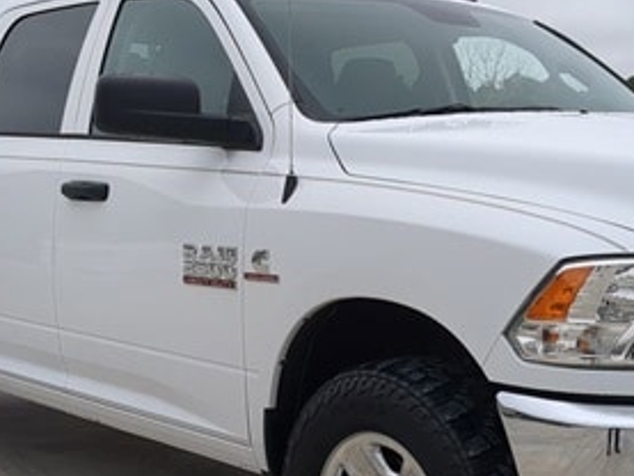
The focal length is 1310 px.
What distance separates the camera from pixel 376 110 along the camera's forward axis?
3961mm

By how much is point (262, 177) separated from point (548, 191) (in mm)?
1012

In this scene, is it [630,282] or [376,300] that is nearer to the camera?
[630,282]

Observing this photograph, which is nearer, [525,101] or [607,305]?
[607,305]

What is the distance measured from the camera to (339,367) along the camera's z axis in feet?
12.6

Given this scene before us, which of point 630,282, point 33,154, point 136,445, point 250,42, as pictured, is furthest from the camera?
point 136,445

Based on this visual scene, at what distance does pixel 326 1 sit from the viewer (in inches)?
176

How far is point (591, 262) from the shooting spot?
9.43 feet

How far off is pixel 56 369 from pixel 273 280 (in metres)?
1.40

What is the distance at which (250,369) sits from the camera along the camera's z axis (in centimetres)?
381

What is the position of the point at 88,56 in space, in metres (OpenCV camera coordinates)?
(-0.82, -0.65, 4.85)

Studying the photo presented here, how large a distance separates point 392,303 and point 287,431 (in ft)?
2.29

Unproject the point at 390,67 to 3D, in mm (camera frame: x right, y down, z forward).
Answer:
(235, -543, 4214)

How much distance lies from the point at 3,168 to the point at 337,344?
5.97 feet

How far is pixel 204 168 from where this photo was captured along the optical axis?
403 centimetres

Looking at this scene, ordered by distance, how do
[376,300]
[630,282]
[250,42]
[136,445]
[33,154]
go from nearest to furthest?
1. [630,282]
2. [376,300]
3. [250,42]
4. [33,154]
5. [136,445]

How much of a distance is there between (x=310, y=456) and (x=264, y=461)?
1.21 feet

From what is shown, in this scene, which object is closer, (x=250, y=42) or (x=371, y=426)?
(x=371, y=426)

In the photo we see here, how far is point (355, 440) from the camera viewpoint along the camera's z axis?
3.43 metres

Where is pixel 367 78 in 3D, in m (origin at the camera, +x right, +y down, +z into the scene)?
(0.16, -0.50, 4.13)

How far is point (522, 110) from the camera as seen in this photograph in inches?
160

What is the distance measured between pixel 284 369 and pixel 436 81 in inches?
43.5

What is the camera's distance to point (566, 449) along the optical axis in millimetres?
2848
